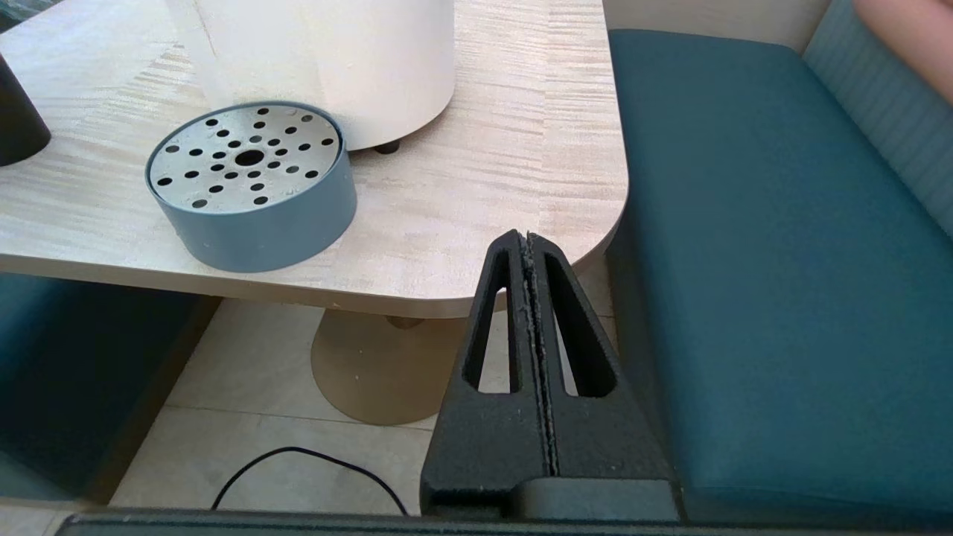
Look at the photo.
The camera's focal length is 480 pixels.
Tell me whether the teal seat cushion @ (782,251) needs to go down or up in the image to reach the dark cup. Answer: up
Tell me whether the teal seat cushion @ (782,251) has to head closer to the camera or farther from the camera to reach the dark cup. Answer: closer
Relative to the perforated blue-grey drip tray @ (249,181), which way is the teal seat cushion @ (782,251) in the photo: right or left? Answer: right
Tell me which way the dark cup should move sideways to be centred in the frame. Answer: right
